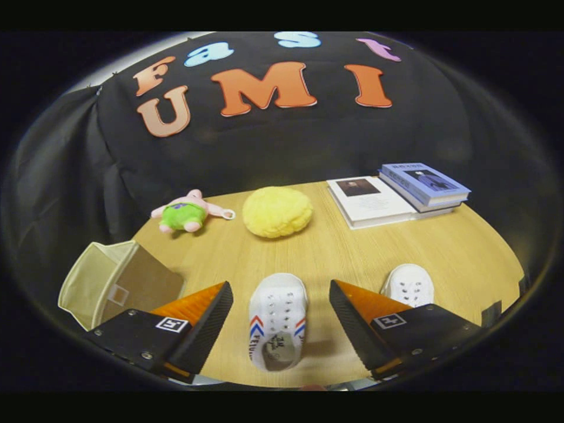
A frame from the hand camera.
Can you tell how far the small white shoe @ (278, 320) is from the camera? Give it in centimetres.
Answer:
It's 21 cm away.
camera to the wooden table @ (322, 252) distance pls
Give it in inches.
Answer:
The camera is 15 in from the wooden table @ (322, 252).
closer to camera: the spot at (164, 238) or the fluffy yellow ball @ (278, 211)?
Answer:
The fluffy yellow ball @ (278, 211) is nearer.
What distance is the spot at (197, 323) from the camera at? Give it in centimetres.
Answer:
8 cm from the camera.
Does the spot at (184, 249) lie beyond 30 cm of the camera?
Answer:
Yes
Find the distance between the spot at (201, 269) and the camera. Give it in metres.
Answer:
0.37 m, roughly.
